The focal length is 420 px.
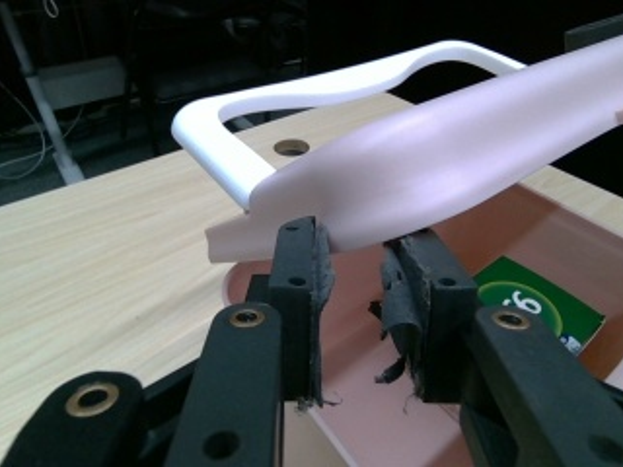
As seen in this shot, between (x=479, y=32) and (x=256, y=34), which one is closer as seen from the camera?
(x=479, y=32)

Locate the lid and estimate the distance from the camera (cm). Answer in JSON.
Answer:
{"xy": [472, 146], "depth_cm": 9.8}

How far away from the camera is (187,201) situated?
19.17 inches

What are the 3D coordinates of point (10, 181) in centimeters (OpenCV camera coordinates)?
(-115.4, -19.8, 162.7)

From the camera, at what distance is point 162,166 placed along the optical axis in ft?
1.789

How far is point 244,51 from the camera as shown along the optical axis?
1.487 m

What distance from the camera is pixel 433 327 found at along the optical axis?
0.076 m

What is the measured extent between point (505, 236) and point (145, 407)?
1.003 feet

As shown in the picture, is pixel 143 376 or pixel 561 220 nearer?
pixel 561 220

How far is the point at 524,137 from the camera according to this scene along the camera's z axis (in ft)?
0.358

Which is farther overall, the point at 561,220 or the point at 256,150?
the point at 256,150

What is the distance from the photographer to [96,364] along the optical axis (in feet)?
1.066

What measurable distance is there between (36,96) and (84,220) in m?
1.299

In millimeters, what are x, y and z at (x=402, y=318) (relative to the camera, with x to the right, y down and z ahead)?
(17, 16, 80)

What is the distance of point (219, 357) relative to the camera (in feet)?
0.201

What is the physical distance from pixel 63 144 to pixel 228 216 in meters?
1.443

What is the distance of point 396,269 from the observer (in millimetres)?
93

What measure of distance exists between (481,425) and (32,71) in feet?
5.699
